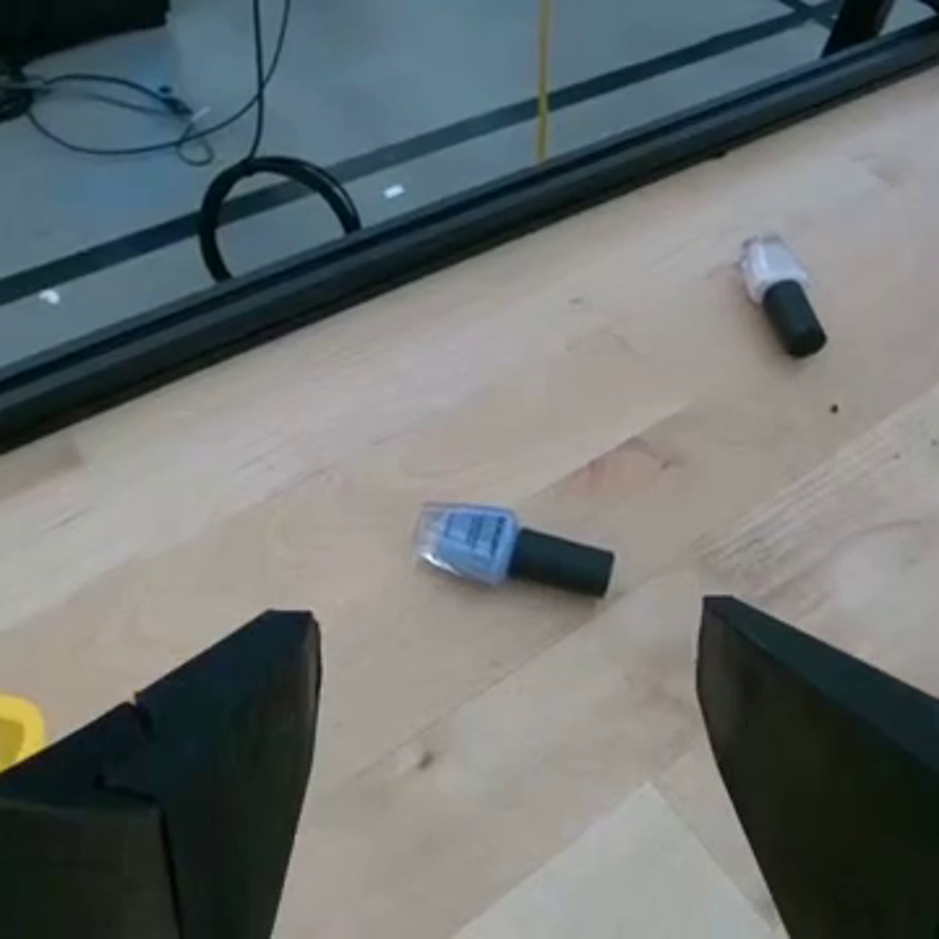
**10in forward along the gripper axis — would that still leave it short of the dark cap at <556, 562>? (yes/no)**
No.

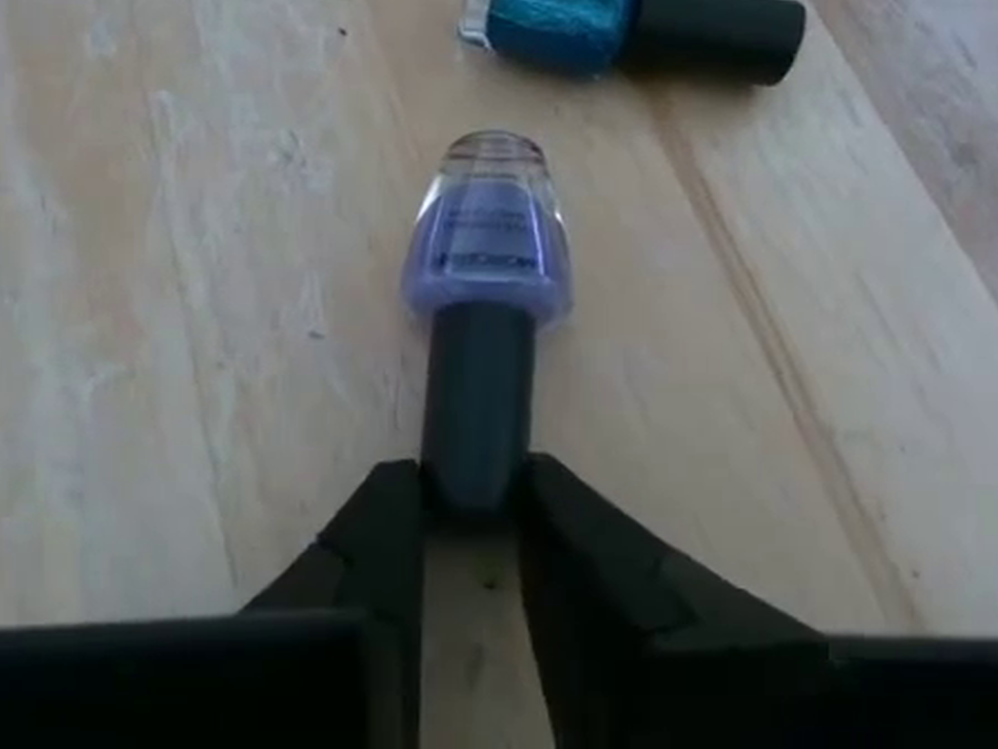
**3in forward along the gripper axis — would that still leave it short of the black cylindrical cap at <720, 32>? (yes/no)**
No.

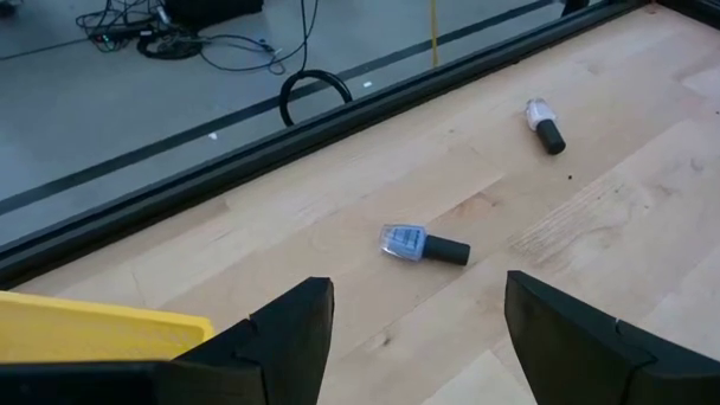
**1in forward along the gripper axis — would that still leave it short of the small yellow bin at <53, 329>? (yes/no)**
Yes.

